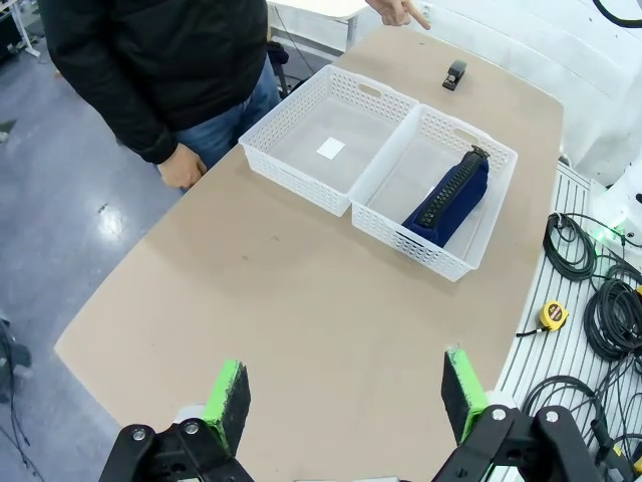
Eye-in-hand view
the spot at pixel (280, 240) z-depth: 56.9 cm.
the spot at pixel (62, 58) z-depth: 42.0 cm.
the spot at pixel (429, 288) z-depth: 53.8 cm.
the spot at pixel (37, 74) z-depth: 234.2 cm.
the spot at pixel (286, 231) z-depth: 57.8 cm.
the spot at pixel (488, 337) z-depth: 50.1 cm.
